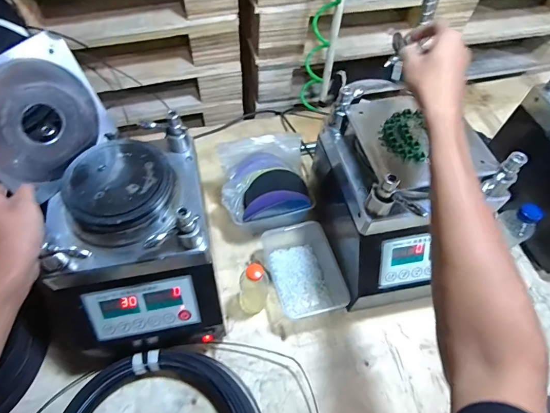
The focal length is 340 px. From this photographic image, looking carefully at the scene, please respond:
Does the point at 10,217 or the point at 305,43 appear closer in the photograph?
the point at 10,217

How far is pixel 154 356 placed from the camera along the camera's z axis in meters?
0.530

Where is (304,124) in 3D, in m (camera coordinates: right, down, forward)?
(0.078, -0.222, 0.955)

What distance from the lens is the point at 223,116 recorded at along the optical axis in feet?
3.553

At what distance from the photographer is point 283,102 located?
3.436 feet

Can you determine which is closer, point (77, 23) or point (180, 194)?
point (180, 194)

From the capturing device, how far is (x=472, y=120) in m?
0.968

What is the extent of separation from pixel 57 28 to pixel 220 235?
0.581 m

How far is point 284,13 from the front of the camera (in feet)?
2.768

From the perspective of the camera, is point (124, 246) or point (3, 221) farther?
point (124, 246)

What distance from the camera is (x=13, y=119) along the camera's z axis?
0.416m

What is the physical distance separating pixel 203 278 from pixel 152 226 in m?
0.104

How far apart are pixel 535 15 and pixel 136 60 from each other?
1.147 meters

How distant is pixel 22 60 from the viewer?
40.3 cm

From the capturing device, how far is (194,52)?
0.872 meters

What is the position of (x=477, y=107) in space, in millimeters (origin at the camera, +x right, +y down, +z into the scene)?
(540, -262, 974)

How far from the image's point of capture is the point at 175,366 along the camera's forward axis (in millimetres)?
535

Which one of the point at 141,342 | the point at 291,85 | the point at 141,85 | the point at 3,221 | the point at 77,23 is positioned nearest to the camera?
the point at 3,221

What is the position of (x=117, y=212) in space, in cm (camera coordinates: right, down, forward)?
(-21.0, 0.8, 44.3)

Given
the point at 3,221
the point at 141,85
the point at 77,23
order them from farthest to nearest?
the point at 141,85 > the point at 77,23 > the point at 3,221

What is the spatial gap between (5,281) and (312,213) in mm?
513

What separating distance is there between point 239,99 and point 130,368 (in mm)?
789

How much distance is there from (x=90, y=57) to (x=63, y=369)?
0.686 meters
